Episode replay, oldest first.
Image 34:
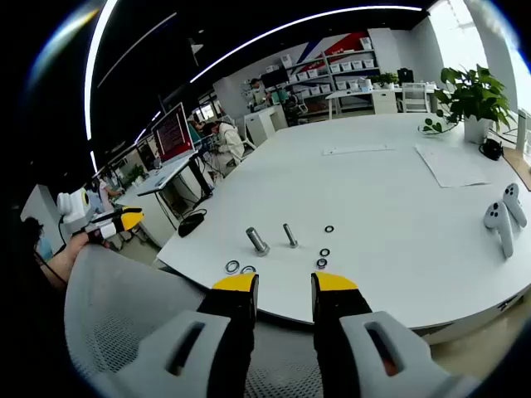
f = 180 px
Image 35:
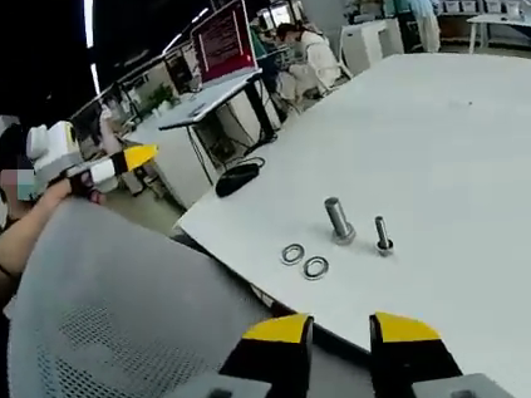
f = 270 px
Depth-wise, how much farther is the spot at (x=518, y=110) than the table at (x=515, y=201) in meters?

Roughly 0.12 metres.

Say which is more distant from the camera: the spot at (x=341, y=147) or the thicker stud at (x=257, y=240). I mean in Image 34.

I think the spot at (x=341, y=147).

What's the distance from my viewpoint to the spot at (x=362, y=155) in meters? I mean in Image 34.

It's about 0.56 metres away.

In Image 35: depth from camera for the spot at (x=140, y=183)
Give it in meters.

That's 3.49 metres.

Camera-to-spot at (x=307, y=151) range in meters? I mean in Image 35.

The camera is 0.59 metres from the spot at (x=307, y=151).

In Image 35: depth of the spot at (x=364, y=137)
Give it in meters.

The camera is 0.53 metres from the spot at (x=364, y=137).

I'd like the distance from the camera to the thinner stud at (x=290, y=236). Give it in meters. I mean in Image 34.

I'd estimate 0.34 metres.

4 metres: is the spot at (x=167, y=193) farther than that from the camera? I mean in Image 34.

no

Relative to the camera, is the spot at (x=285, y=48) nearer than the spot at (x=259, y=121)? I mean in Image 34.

no

